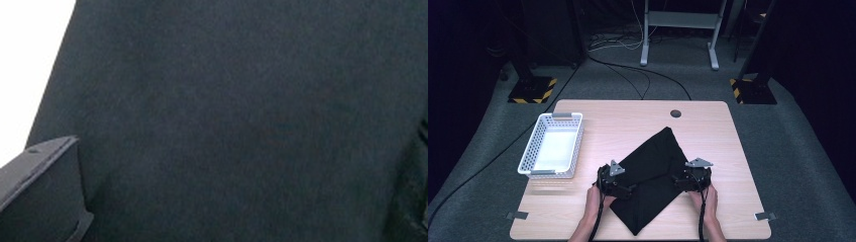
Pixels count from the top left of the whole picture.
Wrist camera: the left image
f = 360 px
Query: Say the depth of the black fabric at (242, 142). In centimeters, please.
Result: Approximately 11.1 centimeters.
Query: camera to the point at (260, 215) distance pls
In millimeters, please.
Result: It's about 102 millimeters away.
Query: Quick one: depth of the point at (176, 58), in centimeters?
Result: Estimated at 12.2 centimeters.
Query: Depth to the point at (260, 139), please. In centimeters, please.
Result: That's 11.2 centimeters.
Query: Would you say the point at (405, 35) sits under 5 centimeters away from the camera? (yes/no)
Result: no
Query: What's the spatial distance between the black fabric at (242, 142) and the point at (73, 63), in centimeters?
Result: They're about 6.0 centimeters apart.
